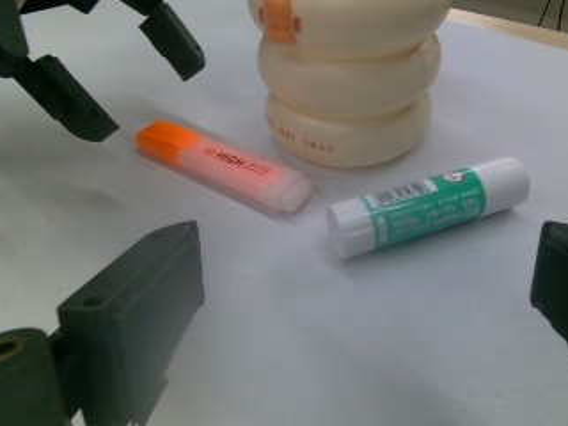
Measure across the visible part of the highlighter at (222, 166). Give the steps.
True size ≈ 2.3 cm
Edges: (215, 185), (230, 147)
Apparent size = √((230 − 215)² + (185 − 147)²) = 41 px
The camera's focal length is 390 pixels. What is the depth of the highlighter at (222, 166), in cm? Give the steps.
Depth = focal length × true size ÷ apparent size = 390 × 2.3 ÷ 41 = 21.9 cm
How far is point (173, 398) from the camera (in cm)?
13.6
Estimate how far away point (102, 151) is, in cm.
24.3
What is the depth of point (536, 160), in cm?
22.4
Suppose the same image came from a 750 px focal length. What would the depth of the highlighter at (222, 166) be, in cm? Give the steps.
Depth = focal length × true size ÷ apparent size = 750 × 2.3 ÷ 41 = 42.1 cm
